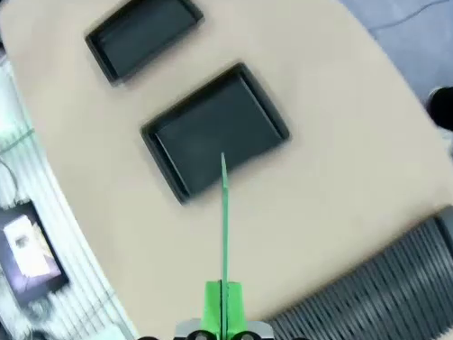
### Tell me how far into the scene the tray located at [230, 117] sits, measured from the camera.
47.7 centimeters

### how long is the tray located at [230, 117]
19.0 centimeters

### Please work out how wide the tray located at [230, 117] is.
12.8 centimeters

